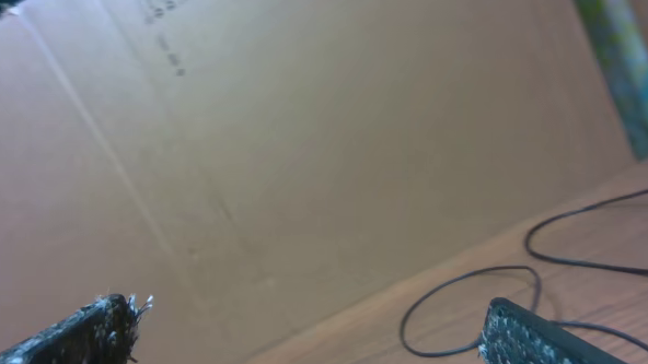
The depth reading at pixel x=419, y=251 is 644 mm.
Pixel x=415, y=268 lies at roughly 649 mm from the camera.
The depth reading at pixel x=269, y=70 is 607 mm.
